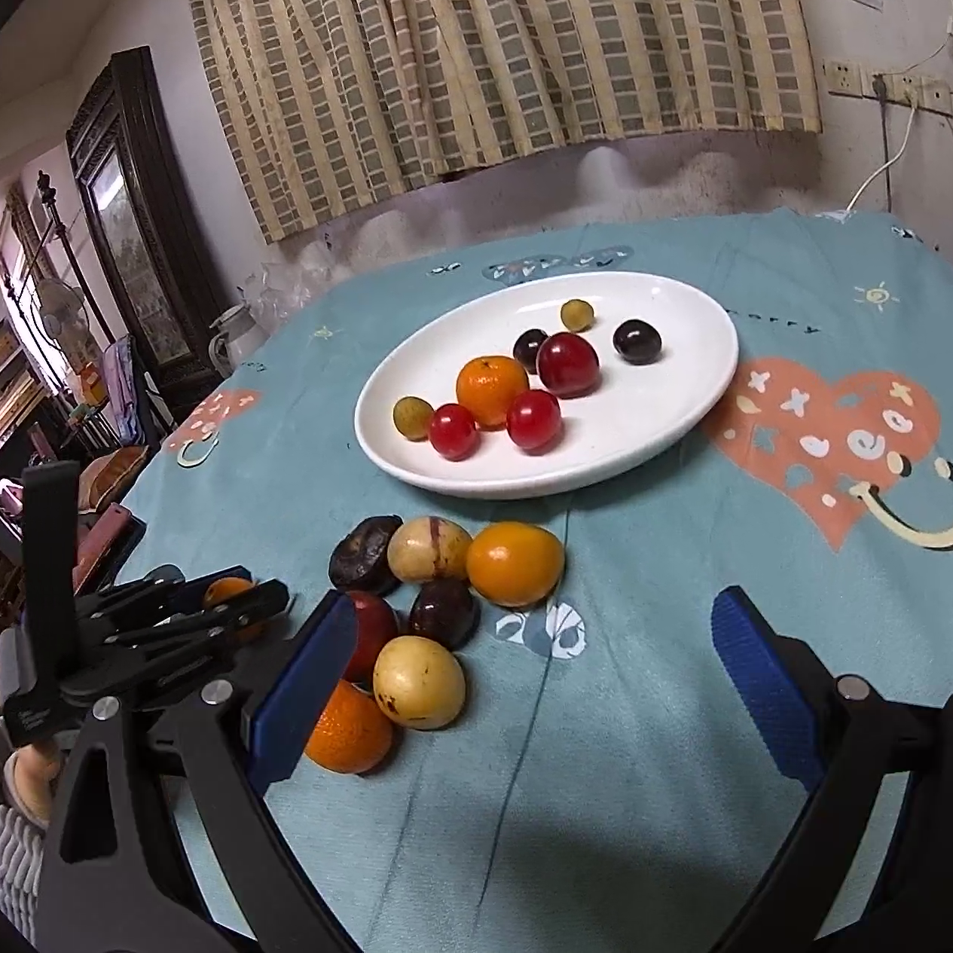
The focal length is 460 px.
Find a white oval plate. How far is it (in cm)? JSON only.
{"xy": [642, 407], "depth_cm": 27.0}
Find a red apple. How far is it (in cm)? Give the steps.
Location: (566, 362)
Endpoints: (557, 334), (577, 394)
Apparent size = sqrt((577 - 557)^2 + (394 - 334)^2) = 63 px
Actual size ≈ 4.0 cm
Distance = focal length * actual size / apparent size = 460 * 4.0 / 63 = 29.2 cm
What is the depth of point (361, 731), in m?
0.14
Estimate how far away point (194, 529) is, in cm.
30.5
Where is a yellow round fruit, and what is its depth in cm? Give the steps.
Location: (516, 563)
Endpoints: (467, 555), (560, 575)
Apparent size = sqrt((560 - 467)^2 + (575 - 555)^2) = 95 px
Actual size ≈ 4.0 cm
Distance = focal length * actual size / apparent size = 460 * 4.0 / 95 = 19.4 cm
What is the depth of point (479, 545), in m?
0.19
